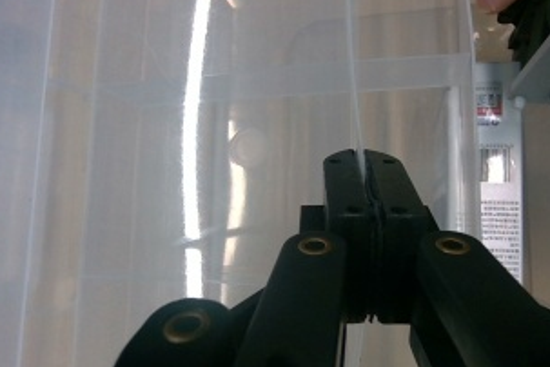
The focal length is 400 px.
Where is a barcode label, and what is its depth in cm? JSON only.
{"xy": [496, 162], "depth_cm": 19.4}
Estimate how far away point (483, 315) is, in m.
0.06
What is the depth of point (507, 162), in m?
0.19
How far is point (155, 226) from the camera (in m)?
0.23
